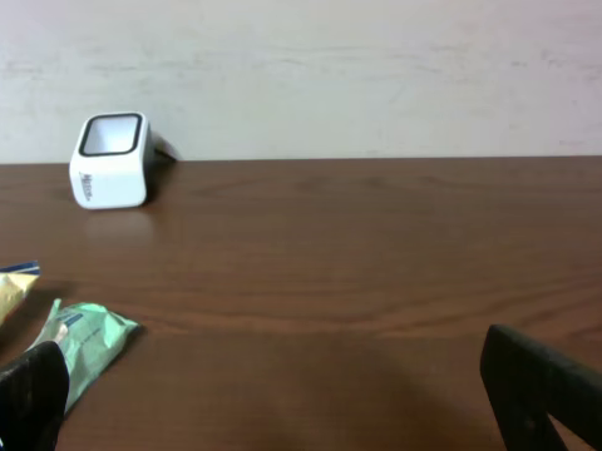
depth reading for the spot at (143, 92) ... 54.7cm
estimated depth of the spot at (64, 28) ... 50.3cm
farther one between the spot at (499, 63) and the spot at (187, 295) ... the spot at (499, 63)
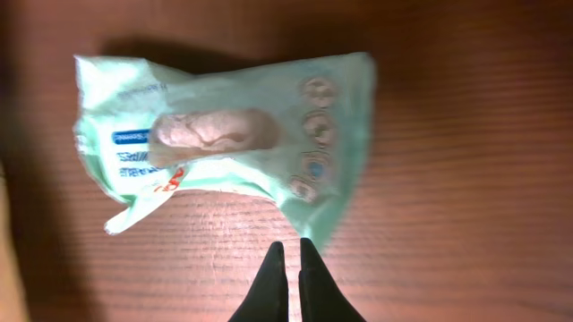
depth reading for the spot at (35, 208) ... 14.9cm
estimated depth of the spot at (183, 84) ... 10.9cm
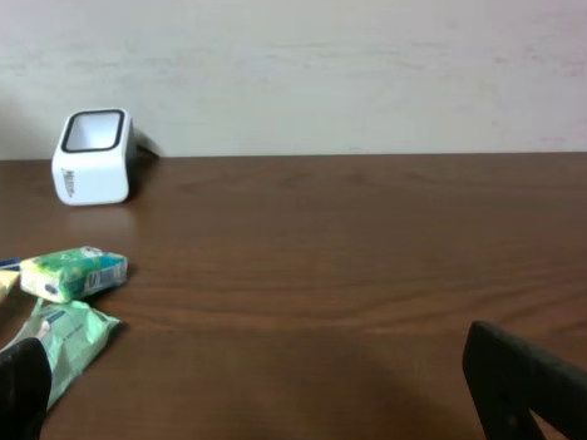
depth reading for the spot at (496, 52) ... 53.2cm
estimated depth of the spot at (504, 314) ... 34.3cm
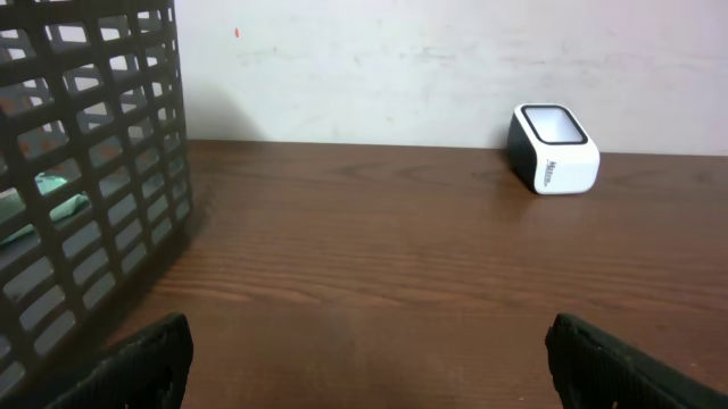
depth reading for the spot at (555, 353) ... 8.9cm
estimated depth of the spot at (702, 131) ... 59.2cm
